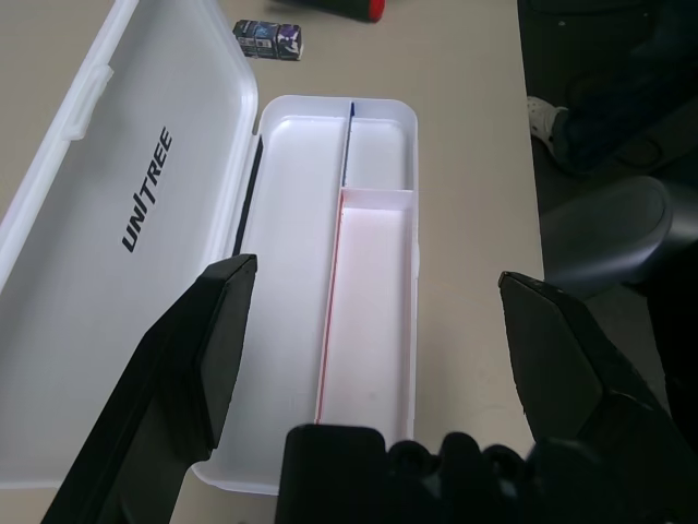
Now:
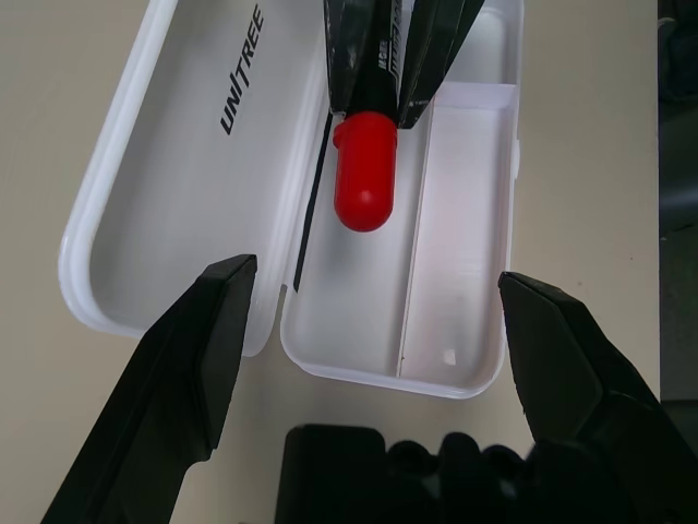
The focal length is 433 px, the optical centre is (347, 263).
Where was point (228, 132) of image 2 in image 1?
[131, 250]
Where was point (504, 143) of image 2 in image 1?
[407, 242]
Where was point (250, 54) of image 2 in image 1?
[156, 172]
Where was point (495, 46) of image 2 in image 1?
[397, 153]
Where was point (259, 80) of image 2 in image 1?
[166, 196]
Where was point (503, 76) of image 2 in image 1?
[404, 183]
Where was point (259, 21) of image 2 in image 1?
[166, 141]
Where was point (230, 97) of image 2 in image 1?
[134, 216]
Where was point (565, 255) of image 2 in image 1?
[469, 347]
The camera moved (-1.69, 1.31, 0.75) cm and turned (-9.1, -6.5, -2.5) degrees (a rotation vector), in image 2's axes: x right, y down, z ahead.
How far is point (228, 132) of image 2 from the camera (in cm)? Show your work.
Match in image 1: (131, 250)
Lens distortion: small
Corrected for the turn = (131, 250) rotated by (9.1, 6.5, 2.5) degrees = (188, 174)
Shift in y = 174 - 132 = 42 px
Pixels from centre = 174 - 263 = -89 px
Depth = (focal length · move down - pixels from centre · move ahead) / shift = (433 · 1.31 - (-89) · 0.75) / 42 = (567.23 - (-66.75)) / 42 = 633.98 / 42 = 15.1 cm
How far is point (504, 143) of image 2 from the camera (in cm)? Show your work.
Match in image 1: (407, 242)
Lens distortion: small
Corrected for the turn = (407, 242) rotated by (9.1, 6.5, 2.5) degrees = (462, 174)
Shift in x = 462 - 504 = -42 px
Pixels from centre = 462 - 347 = 115 px
Depth = (focal length · move right - pixels from centre · move ahead) / shift = (433 · (-1.69) - 115 · 0.75) / (-42) = (-731.77 - 86.25) / (-42) = -818.02 / (-42) = 19.5 cm
